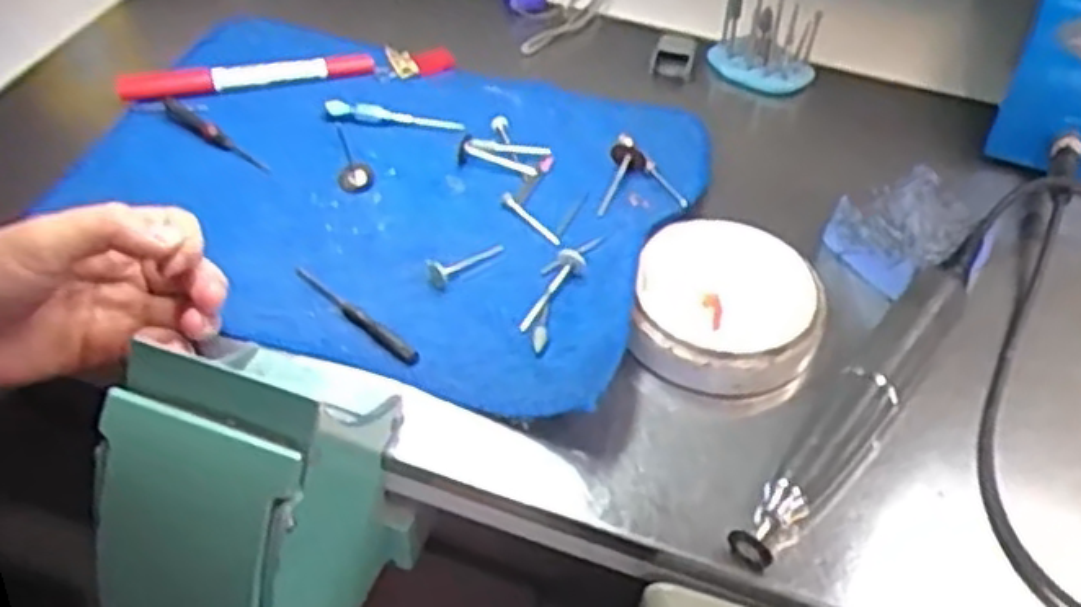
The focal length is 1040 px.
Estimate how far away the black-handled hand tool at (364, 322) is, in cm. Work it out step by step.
Opposite edges: (295, 270), (418, 362)
Real size across the view ≈ 6.9 cm
Apparent size = sqrt((418 - 295)^2 + (362 - 270)^2) = 154 px
Distance from the camera = focal length * real size / apparent size = 1040 * 6.9 / 154 = 46.6 cm
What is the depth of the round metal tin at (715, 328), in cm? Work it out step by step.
Opposite edges: (632, 315), (828, 315)
Real size across the view ≈ 8.8 cm
Apparent size = 828 - 632 = 196 px
Distance from the camera = focal length * real size / apparent size = 1040 * 8.8 / 196 = 46.7 cm
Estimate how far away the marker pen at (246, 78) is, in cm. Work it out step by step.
Opposite edges: (115, 88), (376, 65)
Real size across the view ≈ 14.7 cm
Apparent size = sqrt((376 - 115)^2 + (88 - 65)^2) = 262 px
Distance from the camera = focal length * real size / apparent size = 1040 * 14.7 / 262 = 58.4 cm
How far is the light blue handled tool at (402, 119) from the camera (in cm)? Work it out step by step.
Opposite edges: (323, 108), (465, 127)
Real size across the view ≈ 7.7 cm
Apparent size = sqrt((465 - 323)^2 + (127 - 108)^2) = 143 px
Distance from the camera = focal length * real size / apparent size = 1040 * 7.7 / 143 = 56.0 cm
